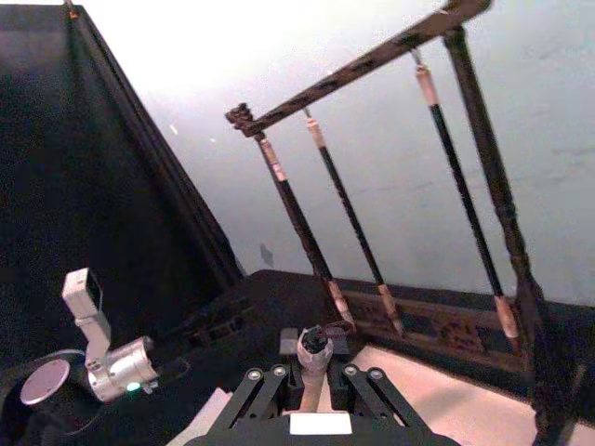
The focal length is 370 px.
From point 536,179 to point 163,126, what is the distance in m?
0.941

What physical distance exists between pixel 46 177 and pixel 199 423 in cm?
73.0

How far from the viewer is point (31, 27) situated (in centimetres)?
92.4

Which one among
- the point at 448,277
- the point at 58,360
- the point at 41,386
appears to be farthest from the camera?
the point at 448,277

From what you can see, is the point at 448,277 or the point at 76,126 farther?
the point at 76,126

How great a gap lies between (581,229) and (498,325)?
0.170 m

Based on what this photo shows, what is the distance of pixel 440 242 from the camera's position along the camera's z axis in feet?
1.724

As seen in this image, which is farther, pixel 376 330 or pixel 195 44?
pixel 195 44

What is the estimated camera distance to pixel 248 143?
2.513 feet

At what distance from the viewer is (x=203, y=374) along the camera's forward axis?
0.645 m

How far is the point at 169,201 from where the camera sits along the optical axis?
1.082 meters

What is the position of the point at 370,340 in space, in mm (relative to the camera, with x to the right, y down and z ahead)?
(108, 168, 523)

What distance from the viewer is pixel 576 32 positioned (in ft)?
0.997

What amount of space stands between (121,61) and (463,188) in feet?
3.517

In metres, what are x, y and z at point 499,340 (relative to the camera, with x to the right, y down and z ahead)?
(0.205, 0.118, 0.364)

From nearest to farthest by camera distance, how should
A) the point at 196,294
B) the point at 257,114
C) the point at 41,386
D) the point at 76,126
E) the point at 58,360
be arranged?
the point at 41,386 → the point at 58,360 → the point at 257,114 → the point at 76,126 → the point at 196,294

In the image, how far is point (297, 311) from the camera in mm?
704

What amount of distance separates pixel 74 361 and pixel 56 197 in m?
0.585

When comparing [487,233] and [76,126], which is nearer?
[487,233]

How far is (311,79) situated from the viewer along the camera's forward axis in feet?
1.784

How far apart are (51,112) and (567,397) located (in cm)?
113.4

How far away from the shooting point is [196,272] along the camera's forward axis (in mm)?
1106

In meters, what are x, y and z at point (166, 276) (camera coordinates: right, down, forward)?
(-0.369, 0.153, 1.049)
